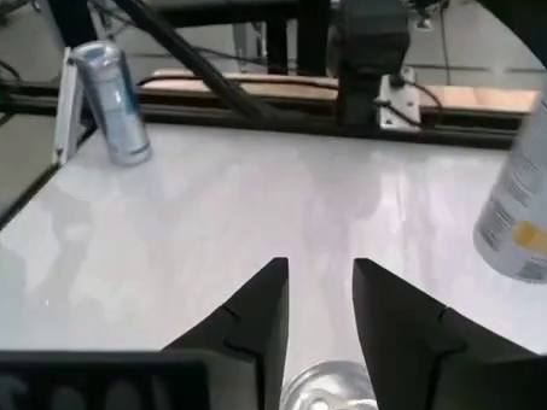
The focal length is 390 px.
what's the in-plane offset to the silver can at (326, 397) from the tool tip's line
0.3in to the right; 2.9in down

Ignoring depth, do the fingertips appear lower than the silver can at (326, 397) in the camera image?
no

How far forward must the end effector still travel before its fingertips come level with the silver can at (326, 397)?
1.1in

